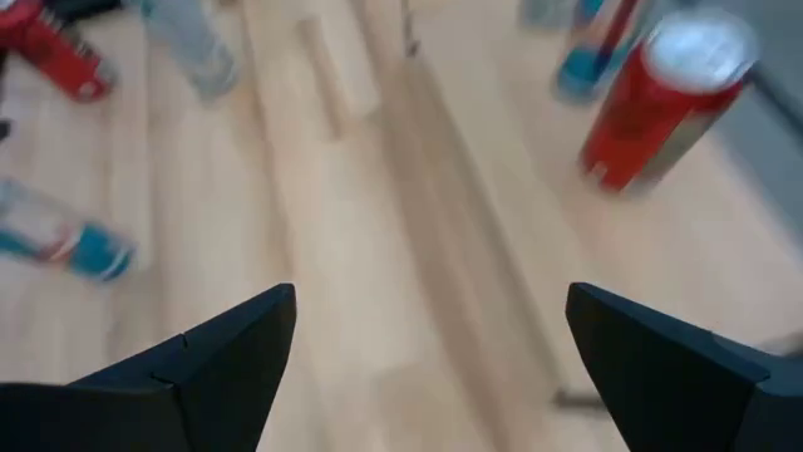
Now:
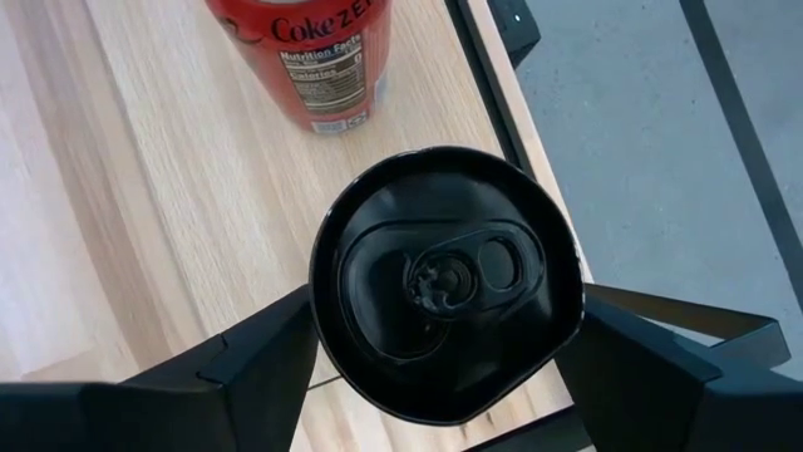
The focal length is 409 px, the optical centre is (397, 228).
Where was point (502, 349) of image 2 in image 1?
moved
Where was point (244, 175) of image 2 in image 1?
[563, 222]
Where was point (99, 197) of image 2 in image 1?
[429, 248]
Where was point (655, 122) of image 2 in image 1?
out of view
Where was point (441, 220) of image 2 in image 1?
moved
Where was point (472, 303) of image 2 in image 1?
moved
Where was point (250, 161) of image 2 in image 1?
[566, 213]
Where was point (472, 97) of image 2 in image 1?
[727, 172]
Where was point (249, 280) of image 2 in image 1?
hidden
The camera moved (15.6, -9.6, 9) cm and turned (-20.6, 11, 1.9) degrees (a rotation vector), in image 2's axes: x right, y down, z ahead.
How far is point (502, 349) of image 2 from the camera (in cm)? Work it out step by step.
Match in image 1: it moved, so can't triangulate
Depth ≈ 8.3 cm
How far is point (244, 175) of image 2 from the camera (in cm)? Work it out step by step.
Match in image 1: (563, 222)
Lens distortion: small
Corrected for the turn = (563, 222) rotated by (20.6, -11, -1.9) degrees = (482, 67)
Parallax in x = 482 - 244 = 238 px
Pixels from centre = 482 - 397 = 85 px
Depth = (focal length · move right - pixels from centre · move ahead) / parallax = (409 · 15.6 - 85 · 9) / 238 = (6380.4 - 765) / 238 = 5615.4 / 238 = 23.6 cm
